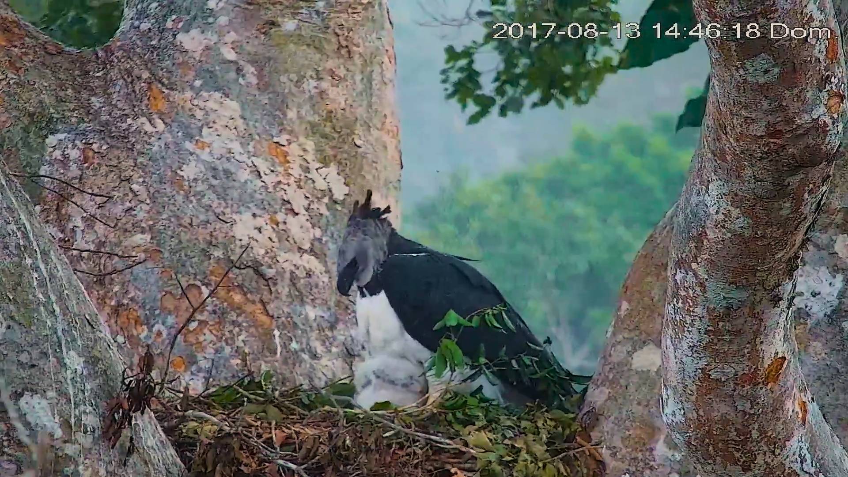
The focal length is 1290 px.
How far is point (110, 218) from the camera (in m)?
3.281
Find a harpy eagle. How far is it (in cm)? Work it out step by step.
Location: (420, 323)
Opposite edges: (338, 253), (569, 407)
Size in the image = √((569 - 338)² + (407 - 253)²) = 278 px
Actual size ≈ 75.2 cm
Depth = focal length · actual size / size in the image = 1290 · 75.2 / 278 = 348.9 cm
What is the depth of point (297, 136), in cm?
353.0
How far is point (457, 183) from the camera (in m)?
4.476
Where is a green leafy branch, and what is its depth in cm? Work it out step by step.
Location: (505, 365)
Opposite edges: (433, 329), (586, 384)
Size in the image = √((586 - 433)² + (384 - 329)²) = 163 px
Actual size ≈ 42.4 cm
Depth = focal length · actual size / size in the image = 1290 · 42.4 / 163 = 335.6 cm
